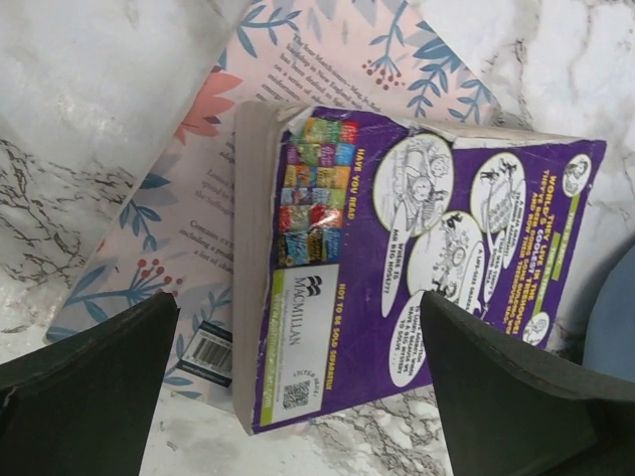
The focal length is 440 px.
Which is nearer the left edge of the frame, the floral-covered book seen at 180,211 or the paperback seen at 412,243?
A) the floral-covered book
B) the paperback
A)
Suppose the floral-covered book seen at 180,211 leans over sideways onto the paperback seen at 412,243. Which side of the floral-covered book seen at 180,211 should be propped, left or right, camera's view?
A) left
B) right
B)
